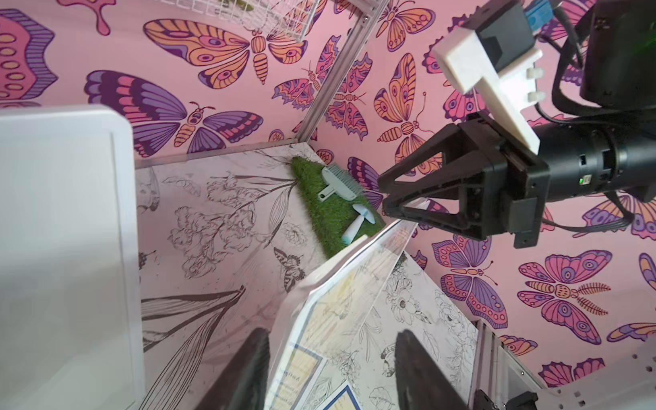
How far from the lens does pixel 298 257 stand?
557 mm

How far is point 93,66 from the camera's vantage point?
0.373m

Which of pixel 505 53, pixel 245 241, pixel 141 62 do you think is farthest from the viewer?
pixel 245 241

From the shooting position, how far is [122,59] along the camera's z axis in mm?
389

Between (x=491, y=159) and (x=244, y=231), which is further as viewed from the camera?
(x=244, y=231)

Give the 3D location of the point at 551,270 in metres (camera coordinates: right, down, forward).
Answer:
(0.517, 0.142, 0.621)

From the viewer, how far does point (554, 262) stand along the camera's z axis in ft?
2.013

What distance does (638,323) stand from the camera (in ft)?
1.839

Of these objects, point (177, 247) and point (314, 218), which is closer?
point (177, 247)

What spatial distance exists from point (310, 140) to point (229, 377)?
876mm

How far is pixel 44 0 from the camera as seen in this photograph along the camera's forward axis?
0.298 m

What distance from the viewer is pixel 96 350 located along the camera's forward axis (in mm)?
235

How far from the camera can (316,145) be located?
0.905 metres

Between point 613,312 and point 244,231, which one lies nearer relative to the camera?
point 244,231

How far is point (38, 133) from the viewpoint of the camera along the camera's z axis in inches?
5.39

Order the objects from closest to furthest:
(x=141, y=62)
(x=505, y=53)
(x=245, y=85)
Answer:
(x=505, y=53)
(x=141, y=62)
(x=245, y=85)

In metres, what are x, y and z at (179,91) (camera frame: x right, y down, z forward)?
(-0.265, -0.191, 0.483)

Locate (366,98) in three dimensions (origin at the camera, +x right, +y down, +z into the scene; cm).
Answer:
(11.2, -29.1, 76.8)

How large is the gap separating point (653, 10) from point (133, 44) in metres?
0.533

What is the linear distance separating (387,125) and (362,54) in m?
0.197

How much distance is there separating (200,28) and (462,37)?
1.420ft

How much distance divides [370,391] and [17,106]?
0.628 m

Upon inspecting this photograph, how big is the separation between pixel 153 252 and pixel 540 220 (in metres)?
0.475
